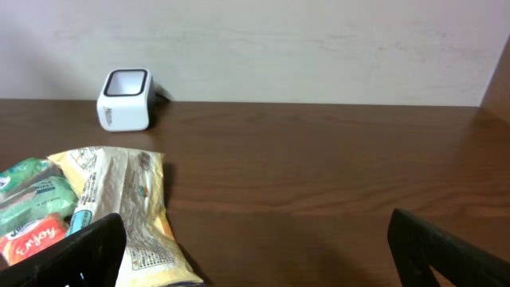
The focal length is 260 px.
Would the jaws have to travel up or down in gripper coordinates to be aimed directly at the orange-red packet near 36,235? down
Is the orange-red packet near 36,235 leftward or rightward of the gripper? left
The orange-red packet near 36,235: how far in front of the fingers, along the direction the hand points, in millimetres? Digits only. 104
